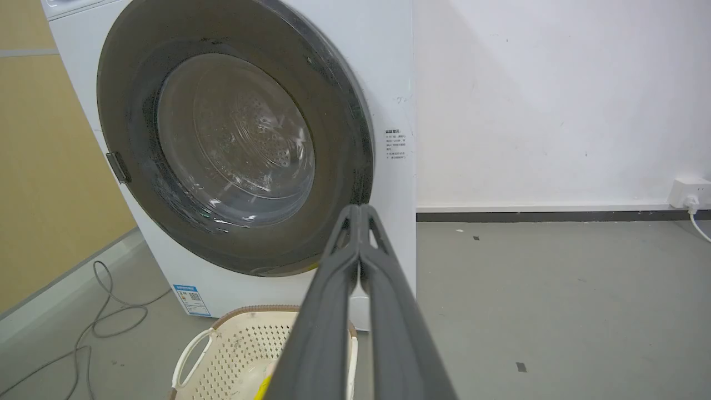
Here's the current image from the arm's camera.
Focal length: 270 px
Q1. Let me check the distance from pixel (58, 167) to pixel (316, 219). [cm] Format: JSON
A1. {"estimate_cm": 105.5}

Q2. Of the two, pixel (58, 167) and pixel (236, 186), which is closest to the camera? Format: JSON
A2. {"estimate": "pixel (236, 186)"}

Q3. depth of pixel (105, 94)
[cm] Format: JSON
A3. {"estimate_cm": 43.9}

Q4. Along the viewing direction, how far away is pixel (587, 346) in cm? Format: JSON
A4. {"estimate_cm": 57.0}

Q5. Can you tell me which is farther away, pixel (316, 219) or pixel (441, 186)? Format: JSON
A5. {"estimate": "pixel (441, 186)"}

